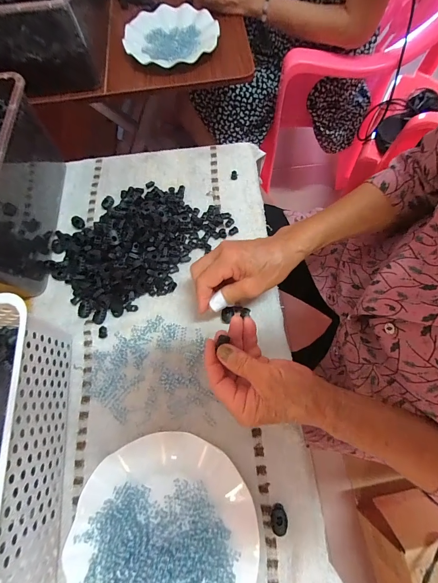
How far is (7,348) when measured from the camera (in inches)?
14.41

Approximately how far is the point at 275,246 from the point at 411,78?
2.854 feet

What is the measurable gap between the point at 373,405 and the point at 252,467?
0.149m

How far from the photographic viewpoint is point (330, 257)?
1.562 feet

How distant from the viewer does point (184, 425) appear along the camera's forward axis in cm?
36.5

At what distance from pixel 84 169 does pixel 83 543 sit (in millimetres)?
504

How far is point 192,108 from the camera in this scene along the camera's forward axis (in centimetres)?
71.2

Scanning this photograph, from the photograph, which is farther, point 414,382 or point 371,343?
point 371,343

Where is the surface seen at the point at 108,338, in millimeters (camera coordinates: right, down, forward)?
(-144, 58, 407)

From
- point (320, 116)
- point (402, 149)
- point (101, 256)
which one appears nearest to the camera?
point (101, 256)

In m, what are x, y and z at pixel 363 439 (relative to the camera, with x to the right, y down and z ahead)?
(0.144, 0.143, 0.294)

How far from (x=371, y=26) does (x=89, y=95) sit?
572mm

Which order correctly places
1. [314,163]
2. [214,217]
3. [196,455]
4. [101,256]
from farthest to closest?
[314,163] > [214,217] > [101,256] > [196,455]

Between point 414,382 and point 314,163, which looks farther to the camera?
point 314,163

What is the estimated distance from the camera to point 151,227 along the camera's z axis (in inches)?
16.71

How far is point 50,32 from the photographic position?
0.470 meters

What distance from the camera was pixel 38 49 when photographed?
0.482 metres

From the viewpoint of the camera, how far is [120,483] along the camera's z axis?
345mm

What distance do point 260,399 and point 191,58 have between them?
23.53 inches

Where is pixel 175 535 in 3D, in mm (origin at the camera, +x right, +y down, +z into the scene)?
(-41, 239, 321)

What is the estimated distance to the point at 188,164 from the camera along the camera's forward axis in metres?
0.492

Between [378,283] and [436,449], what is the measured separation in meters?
0.172
